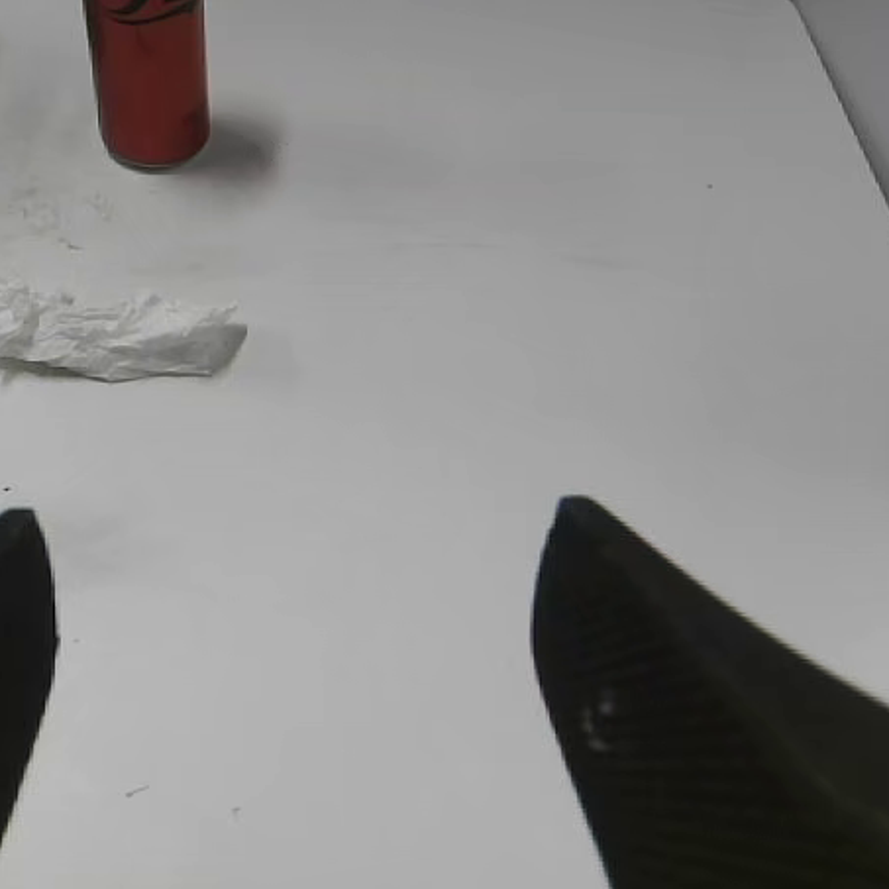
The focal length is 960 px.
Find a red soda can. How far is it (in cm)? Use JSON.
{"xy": [144, 50], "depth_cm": 42.5}
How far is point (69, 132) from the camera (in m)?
0.50
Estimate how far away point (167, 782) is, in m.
0.29
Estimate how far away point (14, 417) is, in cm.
38.1
